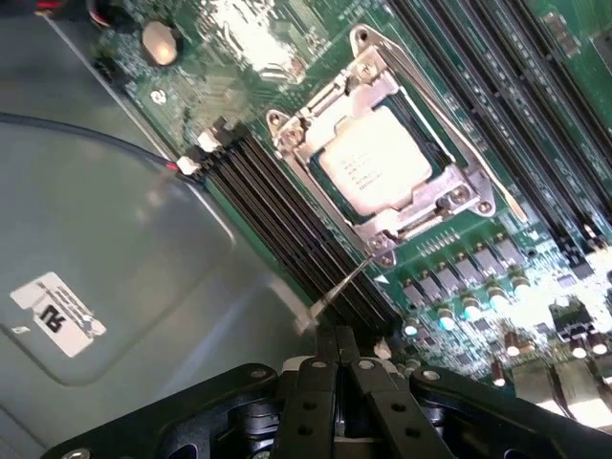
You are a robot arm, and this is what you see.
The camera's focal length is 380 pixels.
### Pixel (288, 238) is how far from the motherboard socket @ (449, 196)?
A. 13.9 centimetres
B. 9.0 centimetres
B

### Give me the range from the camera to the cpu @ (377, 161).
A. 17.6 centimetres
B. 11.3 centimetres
A

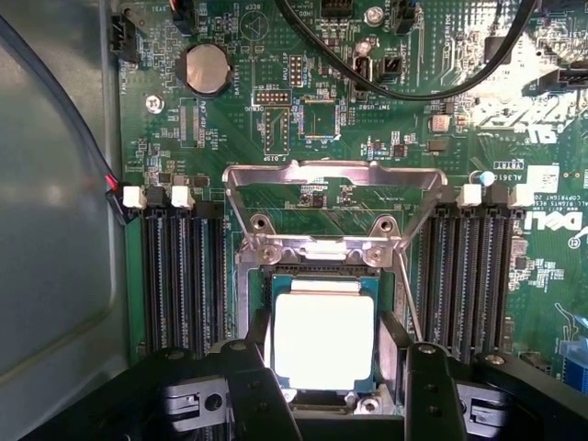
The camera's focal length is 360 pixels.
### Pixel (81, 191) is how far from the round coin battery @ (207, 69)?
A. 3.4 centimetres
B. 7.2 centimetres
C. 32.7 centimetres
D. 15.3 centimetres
B

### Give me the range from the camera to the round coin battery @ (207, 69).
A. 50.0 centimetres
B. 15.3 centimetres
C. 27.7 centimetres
B

